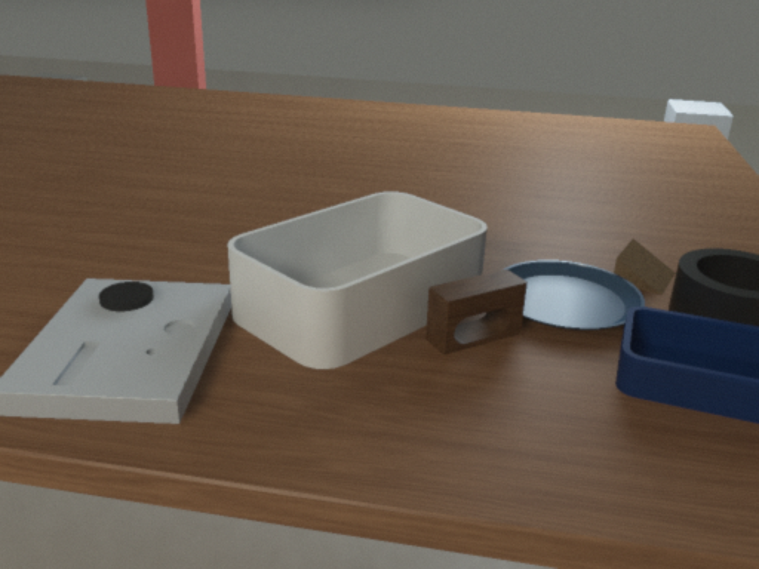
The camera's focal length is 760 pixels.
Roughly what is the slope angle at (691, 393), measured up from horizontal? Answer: About 90°
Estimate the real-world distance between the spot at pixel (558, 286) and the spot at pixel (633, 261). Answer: About 8.7 cm
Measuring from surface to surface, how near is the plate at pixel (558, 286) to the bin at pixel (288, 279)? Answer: About 1.0 cm
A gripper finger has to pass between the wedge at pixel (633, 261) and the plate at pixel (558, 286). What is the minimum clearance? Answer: About 0.5 cm
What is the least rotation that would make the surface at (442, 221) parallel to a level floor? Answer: About 90°
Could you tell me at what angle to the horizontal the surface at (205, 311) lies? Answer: About 0°
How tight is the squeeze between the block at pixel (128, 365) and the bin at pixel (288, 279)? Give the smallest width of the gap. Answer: About 0.4 cm
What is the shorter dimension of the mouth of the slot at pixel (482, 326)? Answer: About 2.5 cm
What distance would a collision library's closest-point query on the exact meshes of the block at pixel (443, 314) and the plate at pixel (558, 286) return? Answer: About 0.5 cm
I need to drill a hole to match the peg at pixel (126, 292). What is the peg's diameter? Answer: About 4.5 cm
